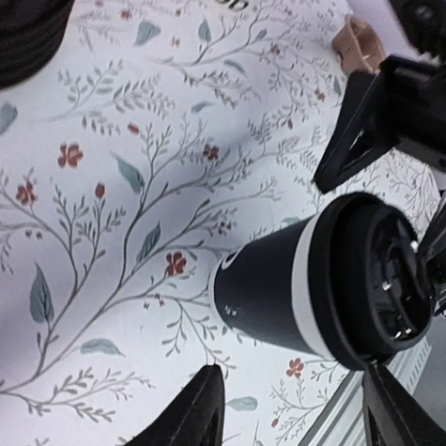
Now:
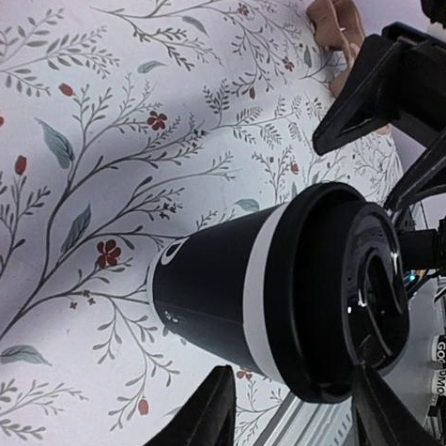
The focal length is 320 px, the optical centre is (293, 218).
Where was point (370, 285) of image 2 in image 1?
[394, 273]
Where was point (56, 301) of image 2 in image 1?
[132, 302]
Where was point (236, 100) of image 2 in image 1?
[276, 131]
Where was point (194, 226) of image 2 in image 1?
[248, 240]
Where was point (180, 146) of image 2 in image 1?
[232, 173]
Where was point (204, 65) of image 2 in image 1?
[246, 102]
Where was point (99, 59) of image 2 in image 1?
[158, 102]
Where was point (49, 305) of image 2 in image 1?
[125, 305]
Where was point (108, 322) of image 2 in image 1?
[175, 321]
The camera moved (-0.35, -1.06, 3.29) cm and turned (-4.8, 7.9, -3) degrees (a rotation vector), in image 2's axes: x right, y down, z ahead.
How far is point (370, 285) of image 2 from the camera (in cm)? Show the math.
In image 1: (394, 273)
Lens distortion: too large to triangulate
Depth by eye ≈ 11.9 cm
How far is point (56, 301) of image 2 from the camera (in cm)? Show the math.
In image 1: (132, 302)
Lens distortion: too large to triangulate
Depth by eye ≈ 12.5 cm
